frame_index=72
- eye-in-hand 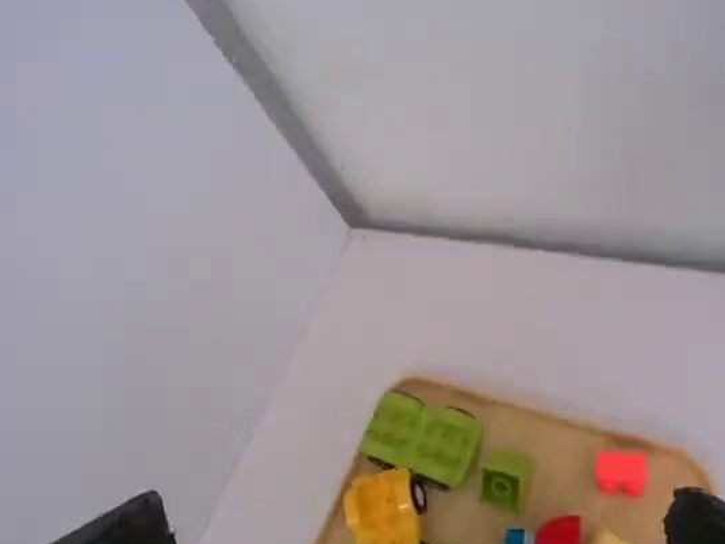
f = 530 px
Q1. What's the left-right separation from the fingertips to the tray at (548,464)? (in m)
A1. Right: 0.100 metres.

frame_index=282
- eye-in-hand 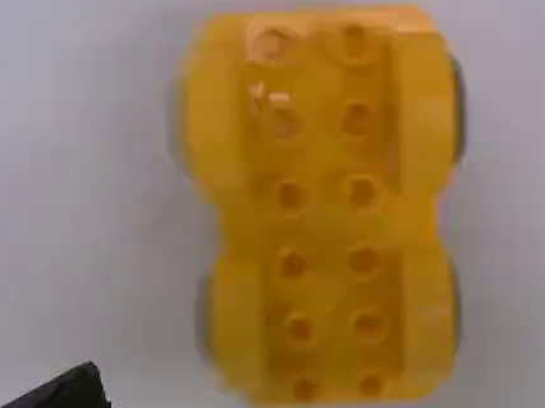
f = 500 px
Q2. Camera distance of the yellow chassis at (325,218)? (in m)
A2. 0.114 metres.

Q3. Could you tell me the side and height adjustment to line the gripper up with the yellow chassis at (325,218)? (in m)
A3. Left: 0.005 metres and up: 0.021 metres.

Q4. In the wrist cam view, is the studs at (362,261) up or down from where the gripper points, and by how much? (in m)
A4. Up: 0.010 metres.

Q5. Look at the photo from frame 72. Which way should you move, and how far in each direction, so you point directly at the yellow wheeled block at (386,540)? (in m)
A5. Left: 0.024 metres and down: 0.247 metres.

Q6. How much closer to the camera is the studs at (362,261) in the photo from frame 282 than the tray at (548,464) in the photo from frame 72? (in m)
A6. 0.288 metres.

